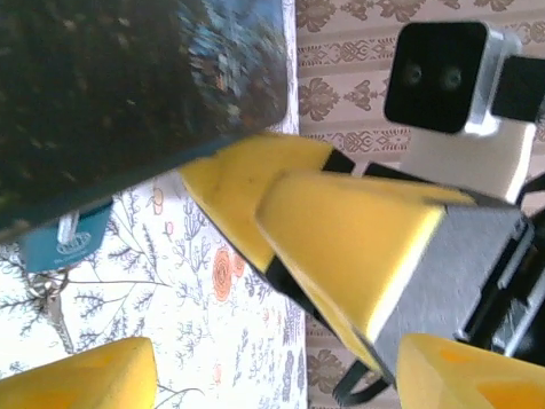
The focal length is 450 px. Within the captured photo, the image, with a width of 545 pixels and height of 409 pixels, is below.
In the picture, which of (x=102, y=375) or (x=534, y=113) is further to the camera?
(x=534, y=113)

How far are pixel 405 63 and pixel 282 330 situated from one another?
0.38 metres

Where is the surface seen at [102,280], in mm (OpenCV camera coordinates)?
(-68, 30, 178)

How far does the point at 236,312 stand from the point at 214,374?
2.31 inches

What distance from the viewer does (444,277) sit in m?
0.11

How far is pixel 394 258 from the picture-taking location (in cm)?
10.0

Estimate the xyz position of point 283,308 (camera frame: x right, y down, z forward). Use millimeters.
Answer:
(12, 118, 512)

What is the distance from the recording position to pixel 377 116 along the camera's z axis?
67.7cm

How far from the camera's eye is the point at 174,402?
237 mm

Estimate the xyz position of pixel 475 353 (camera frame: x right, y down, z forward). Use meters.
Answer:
(0.036, 0.027, 0.081)

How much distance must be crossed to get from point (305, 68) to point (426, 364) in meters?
0.67

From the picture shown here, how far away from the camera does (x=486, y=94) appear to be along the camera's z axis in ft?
0.53

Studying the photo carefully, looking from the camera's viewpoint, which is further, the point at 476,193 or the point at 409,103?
the point at 409,103

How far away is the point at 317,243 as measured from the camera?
0.335 feet

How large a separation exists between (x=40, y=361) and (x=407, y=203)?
12.5 cm

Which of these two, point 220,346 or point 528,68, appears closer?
point 528,68

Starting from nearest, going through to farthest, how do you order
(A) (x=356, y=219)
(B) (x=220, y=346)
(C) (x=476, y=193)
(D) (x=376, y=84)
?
(A) (x=356, y=219)
(C) (x=476, y=193)
(B) (x=220, y=346)
(D) (x=376, y=84)

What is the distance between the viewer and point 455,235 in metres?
0.11

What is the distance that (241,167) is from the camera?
0.15 meters

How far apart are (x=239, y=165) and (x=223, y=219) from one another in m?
0.02

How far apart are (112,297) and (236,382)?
0.18 m

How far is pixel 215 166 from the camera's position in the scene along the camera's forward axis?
5.90 inches

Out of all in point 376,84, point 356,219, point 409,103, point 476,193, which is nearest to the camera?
point 356,219
